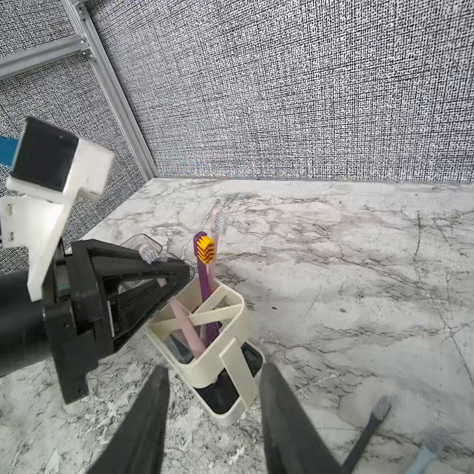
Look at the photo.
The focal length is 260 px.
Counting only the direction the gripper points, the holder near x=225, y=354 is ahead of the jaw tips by 9.6 centimetres.
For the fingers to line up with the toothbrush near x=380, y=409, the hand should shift 15.7 centimetres right.
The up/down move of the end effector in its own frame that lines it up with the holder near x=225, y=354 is 10.2 centimetres down.
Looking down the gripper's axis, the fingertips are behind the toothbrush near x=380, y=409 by 9.3 centimetres.
